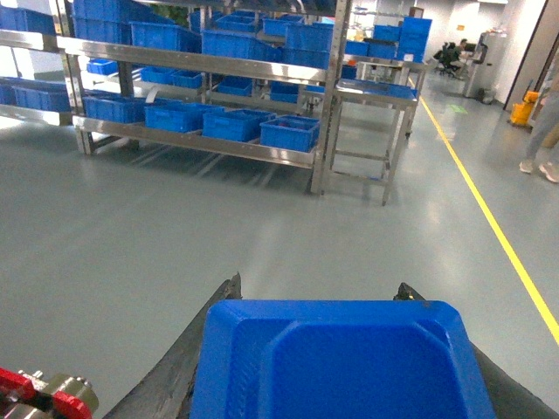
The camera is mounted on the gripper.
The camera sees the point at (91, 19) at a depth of 90.5 in.
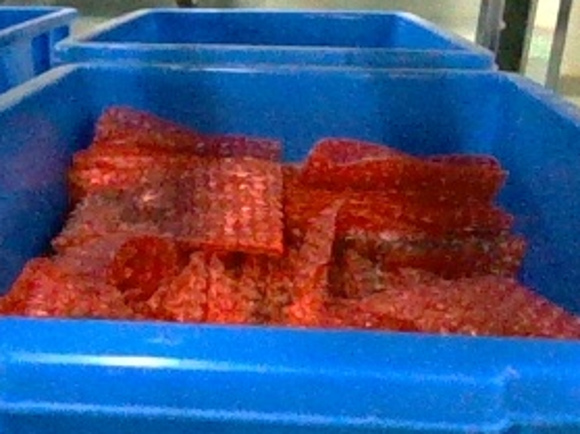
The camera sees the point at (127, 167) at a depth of 22.9 in.
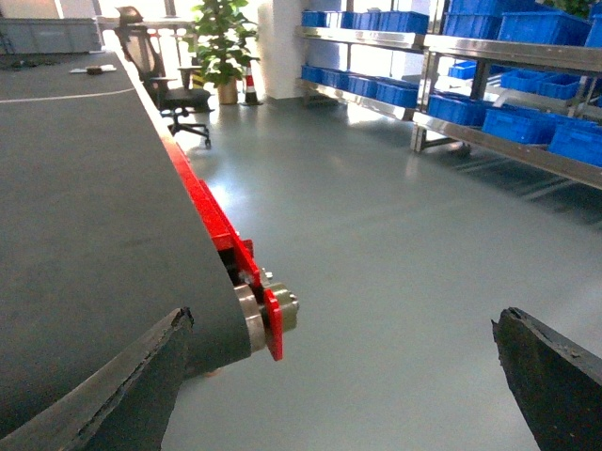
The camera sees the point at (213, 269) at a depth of 19.2 in.
